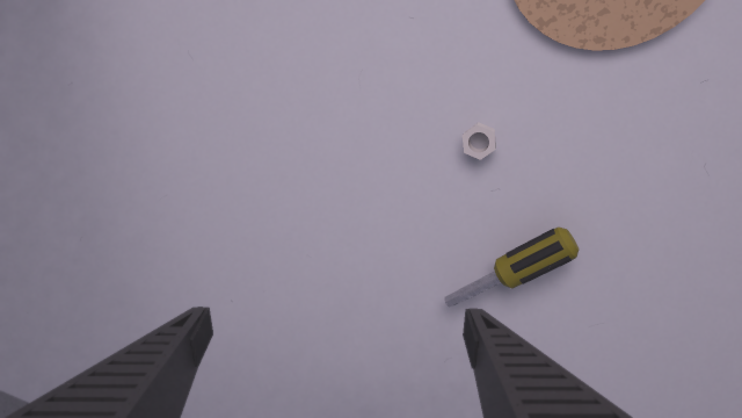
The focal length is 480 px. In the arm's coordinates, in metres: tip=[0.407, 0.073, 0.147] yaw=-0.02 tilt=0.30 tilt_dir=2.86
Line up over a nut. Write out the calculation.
Nut: at (477, 151)
Spot straight below the gripper: (416, 201)
Offset right in the picture ~ 0.031 m
Offset up in the picture ~ 0.034 m
Picture right, in the arm's axes = (cos(yaw), sin(yaw)) = (cos(-0.02), sin(-0.02)) = (1.000, -0.020)
Picture up, in the arm's axes = (-sin(yaw), cos(yaw)) = (0.020, 1.000)
Move = offset right * picture right + offset up * picture up = 0.031 * (1.000, -0.020) + 0.034 * (0.020, 1.000) = (0.032, 0.033) m
Target = tip + move = (0.407, 0.073) + (0.032, 0.033) = (0.439, 0.106) m
Length of the move = sqrt(0.032**2 + 0.033**2) = 0.046 m
Lined up already (within 0.02 m)? 0.046 >= 0.02, so no
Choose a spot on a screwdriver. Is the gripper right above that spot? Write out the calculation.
Screwdriver: at (523, 264)
Spot straight below the gripper: (416, 201)
Offset right in the picture ~ 0.061 m
Offset up in the picture ~ -0.022 m
Picture right, in the arm's axes = (cos(yaw), sin(yaw)) = (cos(-0.02), sin(-0.02)) = (1.000, -0.020)
Picture up, in the arm's axes = (-sin(yaw), cos(yaw)) = (0.020, 1.000)
Move = offset right * picture right + offset up * picture up = 0.061 * (1.000, -0.020) + (-0.022) * (0.020, 1.000) = (0.061, -0.023) m
Target = tip + move = (0.407, 0.073) + (0.061, -0.023) = (0.468, 0.050) m
Length of the move = sqrt(0.061**2 + (-0.023)**2) = 0.065 m
Lined up (within 0.02 m)? 0.065 >= 0.02, so no
